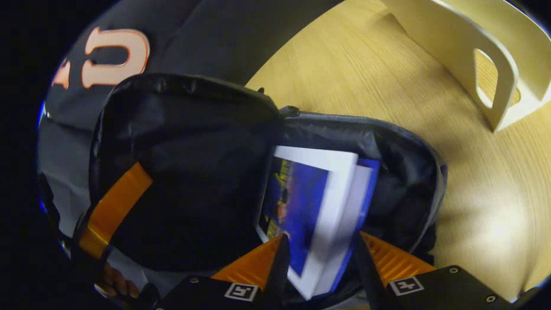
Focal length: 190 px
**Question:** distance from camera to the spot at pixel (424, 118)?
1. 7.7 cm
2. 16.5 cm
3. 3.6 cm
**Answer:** 2.

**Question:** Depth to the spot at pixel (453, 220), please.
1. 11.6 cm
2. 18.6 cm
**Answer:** 1.

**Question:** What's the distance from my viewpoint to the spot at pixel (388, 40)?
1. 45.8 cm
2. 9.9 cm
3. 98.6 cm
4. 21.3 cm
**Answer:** 4.

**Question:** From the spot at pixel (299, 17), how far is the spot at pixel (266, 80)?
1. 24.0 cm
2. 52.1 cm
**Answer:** 1.

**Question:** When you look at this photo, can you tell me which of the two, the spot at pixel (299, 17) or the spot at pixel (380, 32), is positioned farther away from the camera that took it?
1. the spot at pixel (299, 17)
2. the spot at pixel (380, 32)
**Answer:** 1.

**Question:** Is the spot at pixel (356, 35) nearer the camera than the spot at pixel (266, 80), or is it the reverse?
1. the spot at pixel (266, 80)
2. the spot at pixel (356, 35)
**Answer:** 2.

